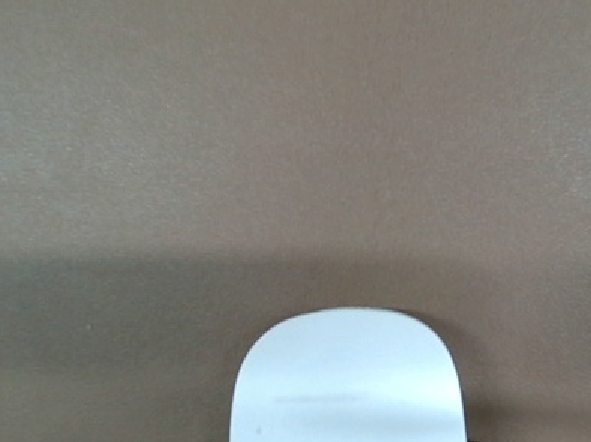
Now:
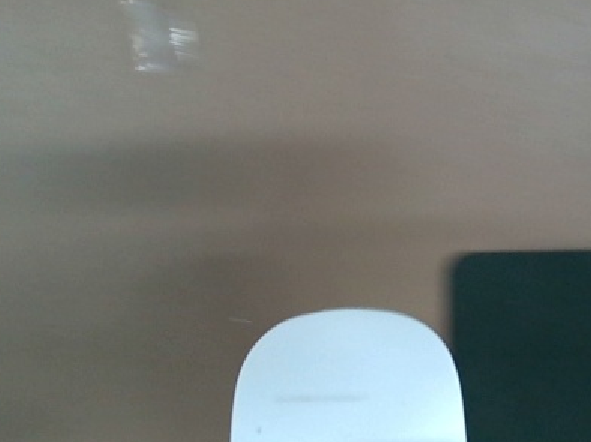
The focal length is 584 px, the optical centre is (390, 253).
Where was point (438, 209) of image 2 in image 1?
out of view
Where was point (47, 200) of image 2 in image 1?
[415, 232]
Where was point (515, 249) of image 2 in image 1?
out of view
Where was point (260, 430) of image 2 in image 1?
moved
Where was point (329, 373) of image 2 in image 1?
moved
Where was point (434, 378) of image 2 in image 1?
moved
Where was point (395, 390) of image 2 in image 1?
moved
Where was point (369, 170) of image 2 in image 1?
out of view
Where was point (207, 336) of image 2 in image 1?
out of view
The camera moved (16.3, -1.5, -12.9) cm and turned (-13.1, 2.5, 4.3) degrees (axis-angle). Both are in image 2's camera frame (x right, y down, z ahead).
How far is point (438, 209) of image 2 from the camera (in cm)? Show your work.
In image 1: out of view, so can't triangulate
Depth ≈ 27.9 cm
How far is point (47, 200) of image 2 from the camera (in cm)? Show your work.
In image 1: (415, 232)
Lens distortion: small
Without the rotation = (415, 232) rotated by (13.1, -2.5, -4.3) degrees = (383, 94)
Parallax in x = 383 - 47 = 336 px
Pixels from centre = 383 - 390 = -7 px
Depth = (focal length * move right - pixels from centre * move ahead) / parallax = (584 * 16.3 - (-7) * (-12.9)) / 336 = (9519.2 - 90.3) / 336 = 9428.9 / 336 = 28.1 cm
